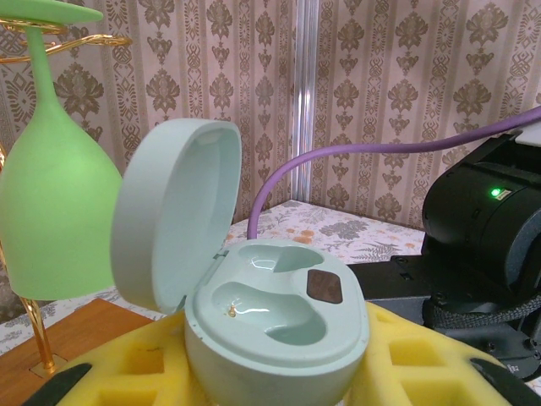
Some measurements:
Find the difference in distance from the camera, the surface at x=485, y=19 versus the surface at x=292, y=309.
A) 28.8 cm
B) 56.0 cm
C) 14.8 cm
B)
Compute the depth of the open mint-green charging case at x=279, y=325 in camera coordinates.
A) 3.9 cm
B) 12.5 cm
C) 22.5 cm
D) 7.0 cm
D)
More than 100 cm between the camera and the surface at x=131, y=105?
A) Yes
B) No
B)
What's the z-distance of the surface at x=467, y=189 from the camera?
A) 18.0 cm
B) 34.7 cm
A)
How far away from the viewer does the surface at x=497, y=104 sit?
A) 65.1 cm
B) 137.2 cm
A)
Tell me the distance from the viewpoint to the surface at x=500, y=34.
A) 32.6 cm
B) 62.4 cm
B)
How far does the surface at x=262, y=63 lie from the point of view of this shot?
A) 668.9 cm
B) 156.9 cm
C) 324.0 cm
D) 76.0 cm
D)
